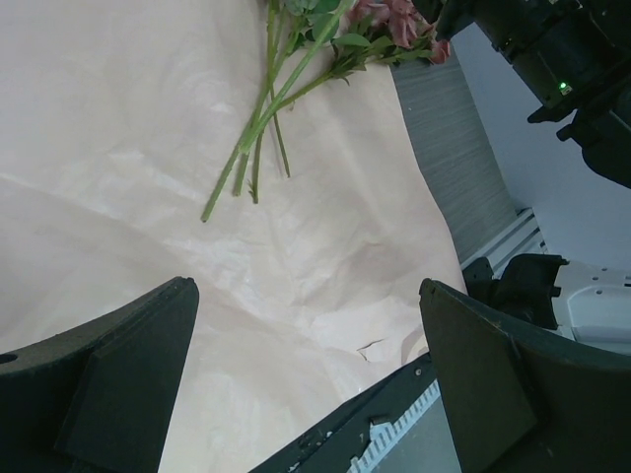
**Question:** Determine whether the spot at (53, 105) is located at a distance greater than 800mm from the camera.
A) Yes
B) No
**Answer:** B) No

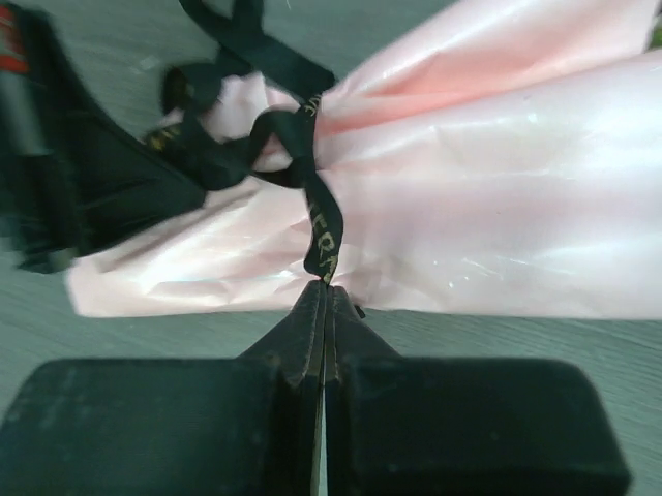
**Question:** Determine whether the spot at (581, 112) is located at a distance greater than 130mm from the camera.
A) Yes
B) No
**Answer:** A) Yes

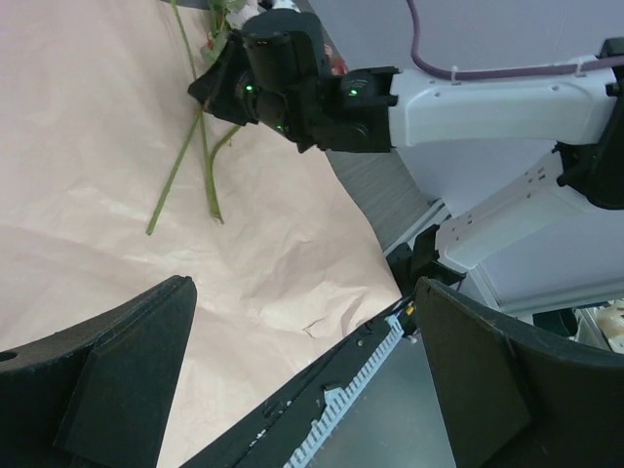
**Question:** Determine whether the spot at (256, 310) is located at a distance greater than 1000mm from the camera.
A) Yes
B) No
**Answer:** B) No

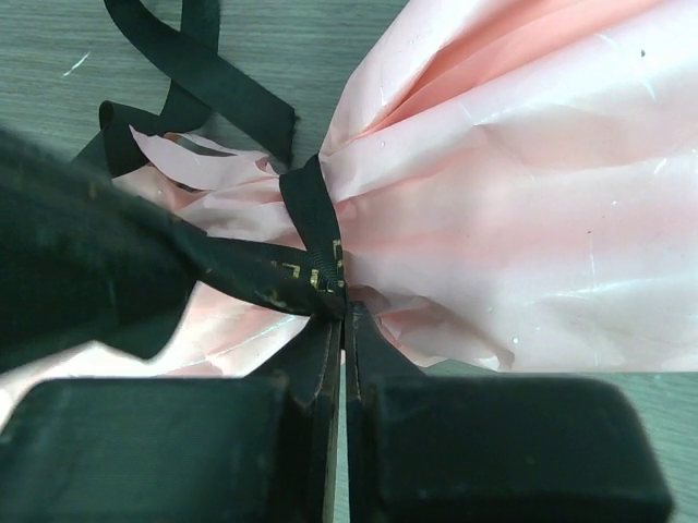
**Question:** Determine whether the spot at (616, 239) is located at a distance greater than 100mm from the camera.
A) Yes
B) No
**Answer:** A) Yes

